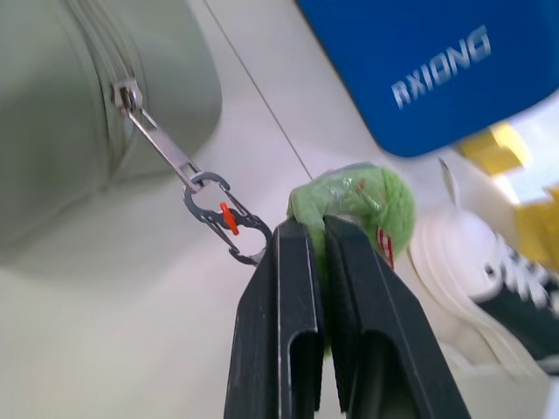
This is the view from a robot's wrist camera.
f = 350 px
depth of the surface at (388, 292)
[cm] Around 6.5 cm.
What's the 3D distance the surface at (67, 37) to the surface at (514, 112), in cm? Around 31.8 cm.
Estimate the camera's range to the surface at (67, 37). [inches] Around 5.0 in.
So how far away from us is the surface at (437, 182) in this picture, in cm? Around 44.5 cm.
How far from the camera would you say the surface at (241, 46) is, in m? Around 0.322 m.
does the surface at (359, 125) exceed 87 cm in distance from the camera No.
